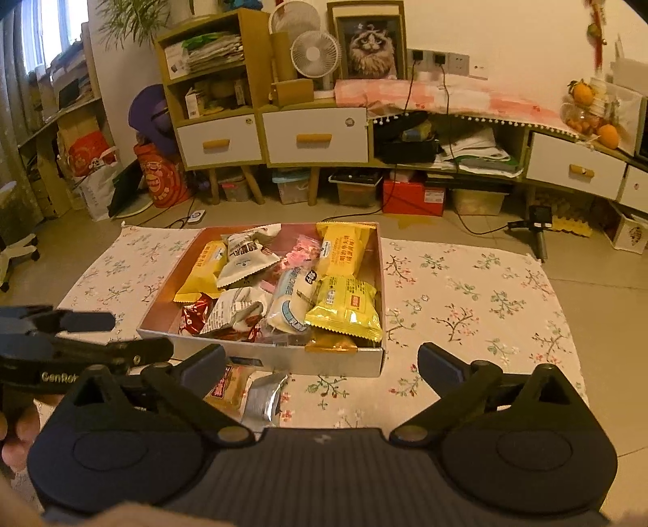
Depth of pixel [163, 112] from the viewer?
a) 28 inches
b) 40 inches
b)
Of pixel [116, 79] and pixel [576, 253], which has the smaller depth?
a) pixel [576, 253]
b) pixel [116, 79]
a)
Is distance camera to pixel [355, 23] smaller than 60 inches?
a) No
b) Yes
b)
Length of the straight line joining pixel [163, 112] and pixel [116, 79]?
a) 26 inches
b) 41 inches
a)
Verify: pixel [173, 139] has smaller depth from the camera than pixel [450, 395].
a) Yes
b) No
b)
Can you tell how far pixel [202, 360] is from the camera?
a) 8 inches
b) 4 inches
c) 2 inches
b)
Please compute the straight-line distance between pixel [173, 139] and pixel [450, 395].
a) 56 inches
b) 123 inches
a)
